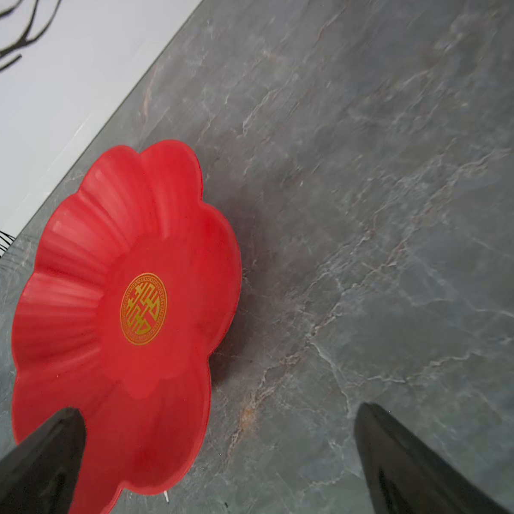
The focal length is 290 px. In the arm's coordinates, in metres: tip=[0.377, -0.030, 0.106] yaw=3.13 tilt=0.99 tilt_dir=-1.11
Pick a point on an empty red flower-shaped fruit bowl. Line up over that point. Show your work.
Empty red flower-shaped fruit bowl: pixel (83, 275)
Going straight down, the gripper lands at: (307, 398)
Offset right in the picture ≈ -0.217 m
Offset up in the picture ≈ 0.104 m
Picture right, in the arm's axes = (cos(yaw), sin(yaw)) = (cos(3.13), sin(3.13)) = (-1.000, 0.012)
Picture up, in the arm's axes = (-sin(yaw), cos(yaw)) = (-0.012, -1.000)
Move = offset right × picture right + offset up × picture up = -0.217 × (-1.000, 0.012) + 0.104 × (-0.012, -1.000) = (0.216, -0.107) m
New position = tip + move = (0.377, -0.030) + (0.216, -0.107) = (0.593, -0.137) m
Distance to move = √(0.216² + (-0.107)²) = 0.241 m
Already lined up (within 0.02 m)? 0.241 ≥ 0.02, so no
